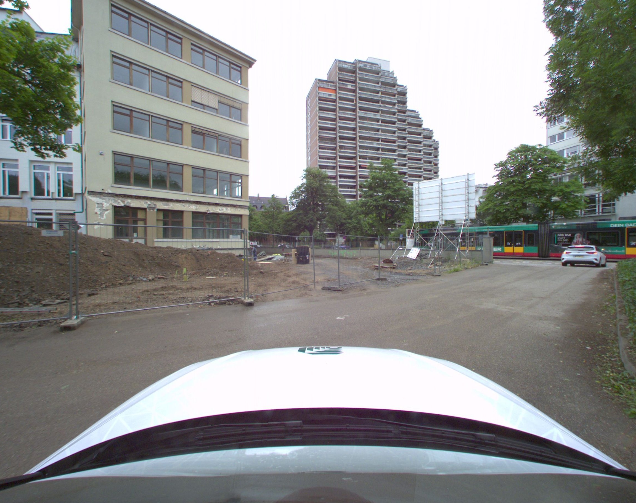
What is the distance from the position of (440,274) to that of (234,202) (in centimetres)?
2111

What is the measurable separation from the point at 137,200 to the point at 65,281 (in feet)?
51.3

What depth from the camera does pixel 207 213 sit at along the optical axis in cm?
2564

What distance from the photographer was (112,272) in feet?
33.5

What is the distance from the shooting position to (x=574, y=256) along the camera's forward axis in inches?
689

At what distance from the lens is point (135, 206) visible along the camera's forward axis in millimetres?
21572

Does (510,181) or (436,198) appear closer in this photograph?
(436,198)

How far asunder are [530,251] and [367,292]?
24.3 meters

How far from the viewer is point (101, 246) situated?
11805 millimetres

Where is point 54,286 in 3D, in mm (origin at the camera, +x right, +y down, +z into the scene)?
(-8277, 1092, 8352)

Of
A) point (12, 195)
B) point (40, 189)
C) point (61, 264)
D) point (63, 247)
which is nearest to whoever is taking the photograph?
point (61, 264)

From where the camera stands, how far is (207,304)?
23.4ft

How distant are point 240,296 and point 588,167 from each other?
34.7 feet

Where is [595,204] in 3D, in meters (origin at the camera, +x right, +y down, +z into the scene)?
(36.94, -6.17, 35.90)

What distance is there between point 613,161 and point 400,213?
22449mm

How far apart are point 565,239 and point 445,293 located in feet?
78.4

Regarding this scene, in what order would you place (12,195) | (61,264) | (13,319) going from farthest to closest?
1. (12,195)
2. (61,264)
3. (13,319)

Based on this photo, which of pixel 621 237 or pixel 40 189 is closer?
pixel 621 237

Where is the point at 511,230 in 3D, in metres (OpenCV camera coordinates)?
(18.83, -2.05, 26.20)

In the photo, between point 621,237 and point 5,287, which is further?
point 621,237

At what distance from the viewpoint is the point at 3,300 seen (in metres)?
7.20

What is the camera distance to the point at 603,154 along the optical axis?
716 cm

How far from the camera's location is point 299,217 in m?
37.9
